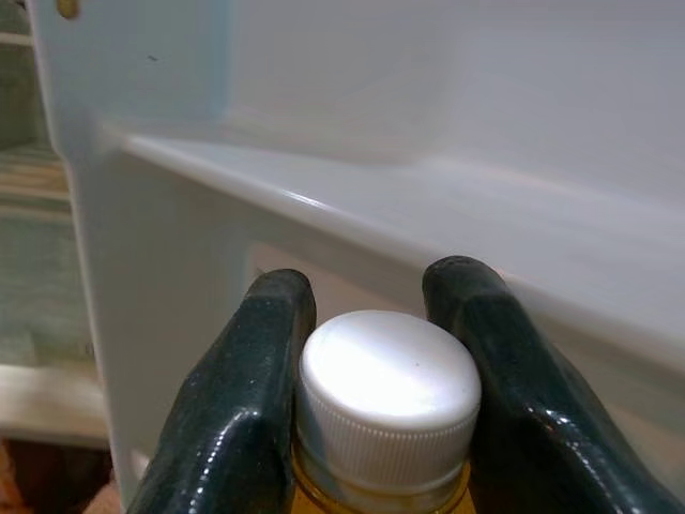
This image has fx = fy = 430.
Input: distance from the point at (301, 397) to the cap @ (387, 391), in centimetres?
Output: The actual distance between the point at (301, 397) and the cap @ (387, 391) is close to 1.3cm.
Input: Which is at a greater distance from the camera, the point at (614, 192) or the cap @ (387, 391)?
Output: Given the point at (614, 192) and the cap @ (387, 391), the farther one from the lens is the point at (614, 192).
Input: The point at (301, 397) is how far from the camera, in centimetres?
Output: Relative to the camera, the point at (301, 397) sits at a depth of 6.4cm.
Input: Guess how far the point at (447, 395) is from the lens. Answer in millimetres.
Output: The point at (447, 395) has a depth from the camera of 60mm.
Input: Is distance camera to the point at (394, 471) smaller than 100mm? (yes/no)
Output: yes
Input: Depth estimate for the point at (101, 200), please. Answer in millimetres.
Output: Measured from the camera, the point at (101, 200) is 222mm away.
